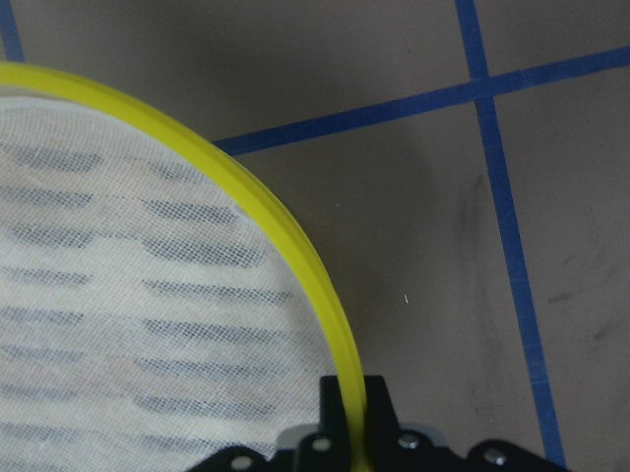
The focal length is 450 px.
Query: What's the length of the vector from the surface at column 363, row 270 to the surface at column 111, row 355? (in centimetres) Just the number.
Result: 13.0
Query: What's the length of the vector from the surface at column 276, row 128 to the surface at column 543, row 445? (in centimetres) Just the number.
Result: 22.7
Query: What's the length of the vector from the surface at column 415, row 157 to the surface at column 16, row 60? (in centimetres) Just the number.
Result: 22.3
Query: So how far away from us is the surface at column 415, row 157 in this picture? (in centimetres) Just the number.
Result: 24.3
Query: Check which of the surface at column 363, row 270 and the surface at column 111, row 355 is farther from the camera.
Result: surface at column 363, row 270
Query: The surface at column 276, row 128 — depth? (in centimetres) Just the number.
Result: 24.4
